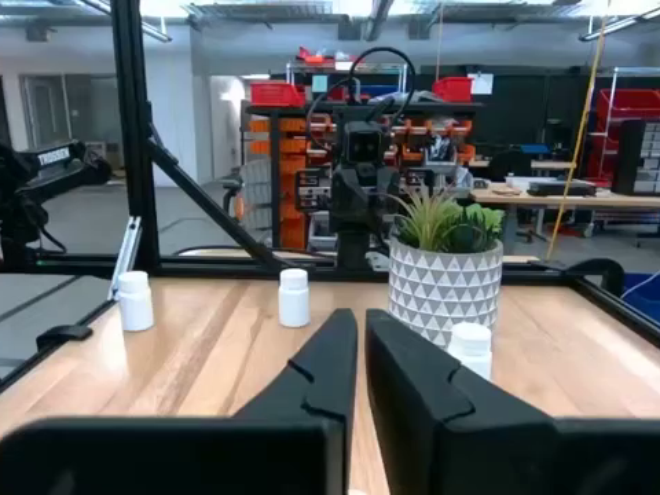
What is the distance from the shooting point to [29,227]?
738mm

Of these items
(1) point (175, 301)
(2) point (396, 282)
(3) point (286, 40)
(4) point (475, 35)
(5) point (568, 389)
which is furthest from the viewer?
(3) point (286, 40)

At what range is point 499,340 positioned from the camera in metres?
0.554

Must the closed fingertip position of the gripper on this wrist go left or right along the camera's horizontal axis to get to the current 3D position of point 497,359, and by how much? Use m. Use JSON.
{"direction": "right", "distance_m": 0.182}

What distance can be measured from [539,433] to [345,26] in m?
5.310

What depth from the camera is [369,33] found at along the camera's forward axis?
4799 millimetres

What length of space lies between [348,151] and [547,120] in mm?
3457

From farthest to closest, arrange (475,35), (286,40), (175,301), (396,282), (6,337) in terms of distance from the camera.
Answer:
1. (286,40)
2. (475,35)
3. (6,337)
4. (175,301)
5. (396,282)

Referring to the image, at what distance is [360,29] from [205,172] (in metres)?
2.337

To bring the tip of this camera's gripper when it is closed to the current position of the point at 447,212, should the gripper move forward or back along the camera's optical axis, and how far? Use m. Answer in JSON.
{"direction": "forward", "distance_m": 0.395}

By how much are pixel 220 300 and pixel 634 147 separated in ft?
7.619

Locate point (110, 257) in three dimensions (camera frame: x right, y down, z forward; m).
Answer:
(-0.389, 0.018, 0.769)

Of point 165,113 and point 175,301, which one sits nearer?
point 175,301

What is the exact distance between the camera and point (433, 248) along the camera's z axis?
502 mm

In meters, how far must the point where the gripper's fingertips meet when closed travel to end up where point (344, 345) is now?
0.027

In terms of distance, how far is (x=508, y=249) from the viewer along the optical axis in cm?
254.3

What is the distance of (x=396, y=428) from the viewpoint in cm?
7.6

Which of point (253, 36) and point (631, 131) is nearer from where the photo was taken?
point (631, 131)

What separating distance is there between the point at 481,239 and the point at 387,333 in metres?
0.433

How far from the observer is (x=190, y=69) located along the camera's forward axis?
482.7cm

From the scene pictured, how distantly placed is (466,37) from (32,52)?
175.79 inches

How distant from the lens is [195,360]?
0.491m

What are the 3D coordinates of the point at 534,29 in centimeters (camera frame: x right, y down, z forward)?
(199.6, -213.7, 440.8)

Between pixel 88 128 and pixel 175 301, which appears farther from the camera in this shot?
pixel 88 128

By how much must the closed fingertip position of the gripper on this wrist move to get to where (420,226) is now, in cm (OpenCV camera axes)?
(9.6, -4.3, 40.2)

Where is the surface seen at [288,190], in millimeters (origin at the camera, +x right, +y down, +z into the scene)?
(-256, -343, 2674)

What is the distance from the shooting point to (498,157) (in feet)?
10.741
